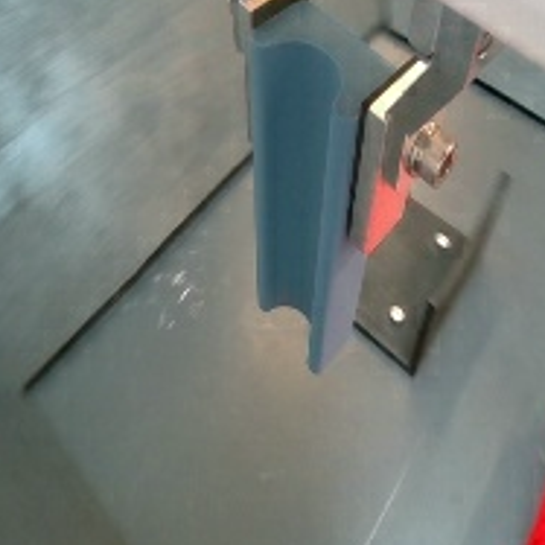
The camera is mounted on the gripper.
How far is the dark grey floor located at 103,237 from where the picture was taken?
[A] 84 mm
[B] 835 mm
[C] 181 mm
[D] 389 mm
D
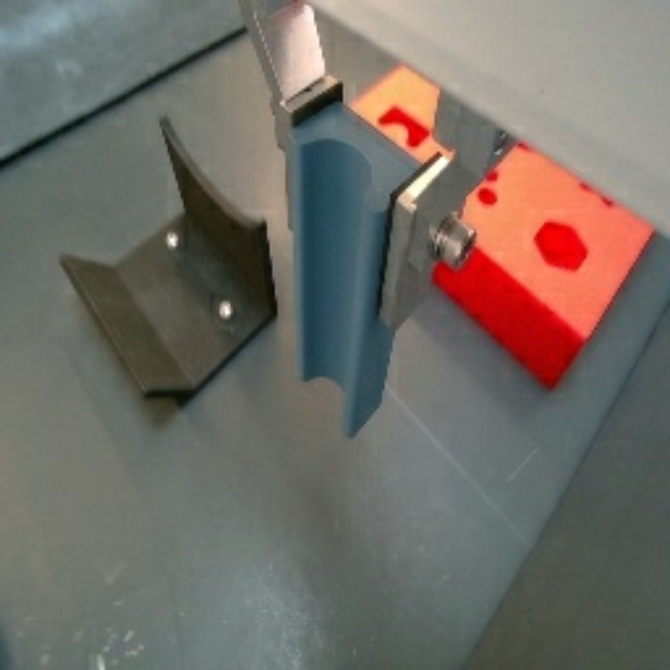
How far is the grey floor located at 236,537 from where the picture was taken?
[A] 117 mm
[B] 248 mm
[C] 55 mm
B
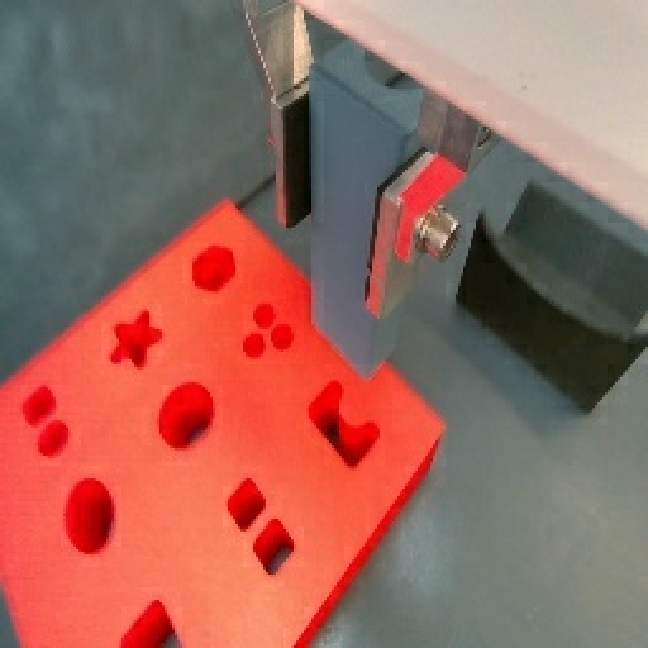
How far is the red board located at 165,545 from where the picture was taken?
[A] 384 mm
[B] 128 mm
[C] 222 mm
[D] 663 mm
C
